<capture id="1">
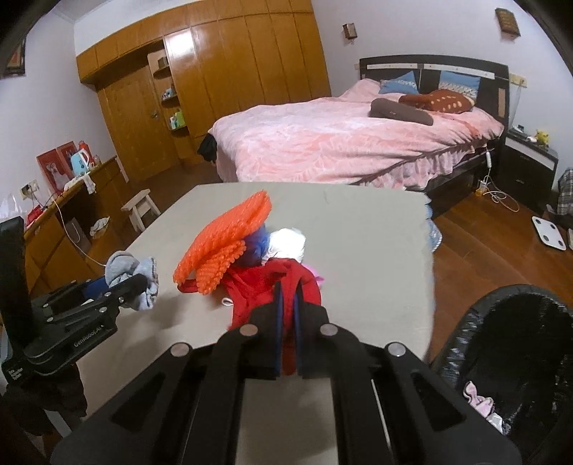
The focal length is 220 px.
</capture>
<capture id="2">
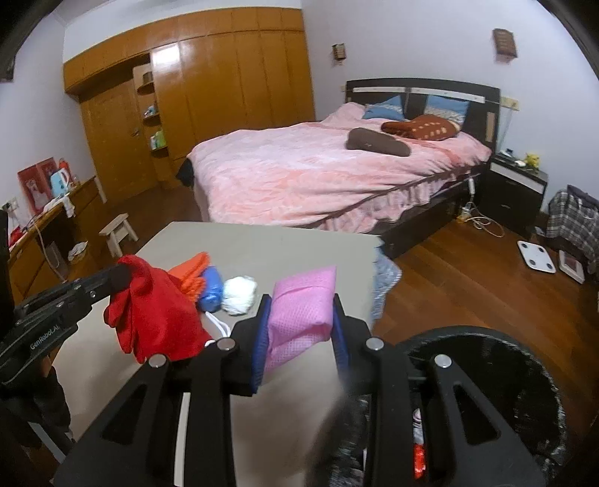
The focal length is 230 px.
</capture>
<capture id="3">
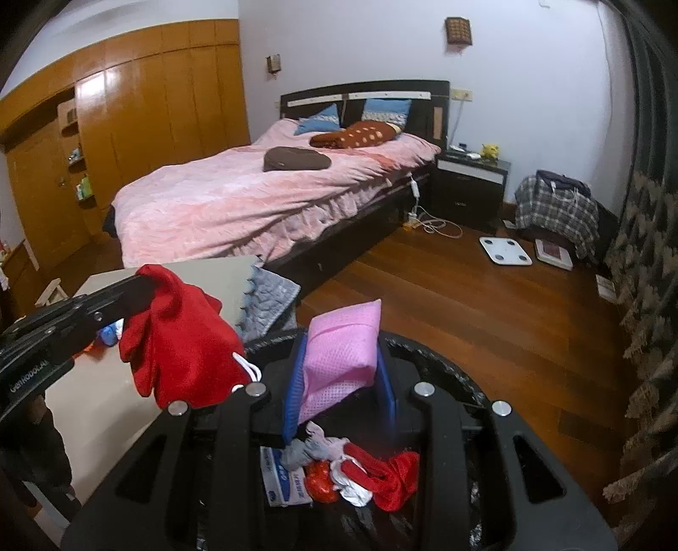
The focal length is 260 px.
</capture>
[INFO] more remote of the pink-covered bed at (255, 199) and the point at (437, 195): The point at (437, 195).
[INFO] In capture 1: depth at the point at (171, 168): 3.078 m.
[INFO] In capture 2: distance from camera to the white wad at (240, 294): 0.317 m.
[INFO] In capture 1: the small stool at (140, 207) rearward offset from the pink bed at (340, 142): 0.918 m.
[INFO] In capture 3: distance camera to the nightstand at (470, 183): 1.419 m.
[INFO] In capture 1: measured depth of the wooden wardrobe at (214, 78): 2.260 m.
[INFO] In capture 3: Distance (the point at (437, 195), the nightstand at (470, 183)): 0.262 m.
